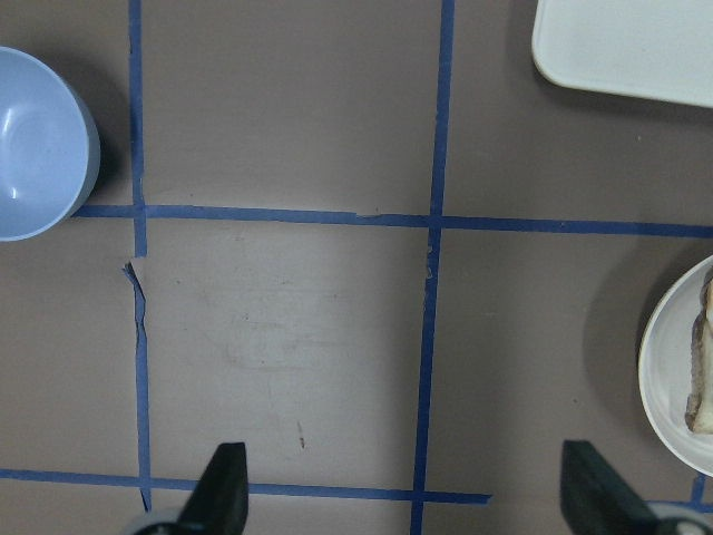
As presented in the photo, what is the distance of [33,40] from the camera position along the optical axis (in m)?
0.406

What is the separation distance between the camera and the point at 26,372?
1.465 ft

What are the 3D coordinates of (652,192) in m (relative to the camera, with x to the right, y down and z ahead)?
(0.232, -0.059, 0.411)

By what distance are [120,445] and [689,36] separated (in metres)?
0.574

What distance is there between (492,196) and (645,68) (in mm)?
150

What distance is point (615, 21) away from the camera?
39.1 cm

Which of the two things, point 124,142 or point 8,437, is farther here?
point 8,437

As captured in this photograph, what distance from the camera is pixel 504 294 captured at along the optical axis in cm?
42.6

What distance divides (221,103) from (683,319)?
41.3 centimetres

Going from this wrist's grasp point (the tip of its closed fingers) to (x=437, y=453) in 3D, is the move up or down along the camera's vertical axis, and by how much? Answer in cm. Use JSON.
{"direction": "down", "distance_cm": 10.4}

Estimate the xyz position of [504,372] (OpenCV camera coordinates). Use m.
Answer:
(0.121, 0.090, 0.436)

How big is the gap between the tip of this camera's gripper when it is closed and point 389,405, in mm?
289

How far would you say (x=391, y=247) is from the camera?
16.65 inches

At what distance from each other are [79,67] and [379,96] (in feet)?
0.786

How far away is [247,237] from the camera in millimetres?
425

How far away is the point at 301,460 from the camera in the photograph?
45.2 cm

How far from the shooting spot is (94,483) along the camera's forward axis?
460 mm

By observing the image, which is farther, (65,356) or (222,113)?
(65,356)

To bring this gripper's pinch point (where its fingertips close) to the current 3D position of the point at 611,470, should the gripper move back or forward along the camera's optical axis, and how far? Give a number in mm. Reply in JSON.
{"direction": "back", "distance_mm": 34}

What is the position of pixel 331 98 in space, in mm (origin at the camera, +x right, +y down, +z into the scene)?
(-24, -133, 407)

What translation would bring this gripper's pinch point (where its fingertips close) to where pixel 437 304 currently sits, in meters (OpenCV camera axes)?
(0.051, -0.027, 0.268)

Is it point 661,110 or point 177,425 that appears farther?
point 177,425

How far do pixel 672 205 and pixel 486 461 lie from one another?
262 millimetres

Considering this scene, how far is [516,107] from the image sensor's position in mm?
404

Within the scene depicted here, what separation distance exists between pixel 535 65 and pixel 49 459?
531mm
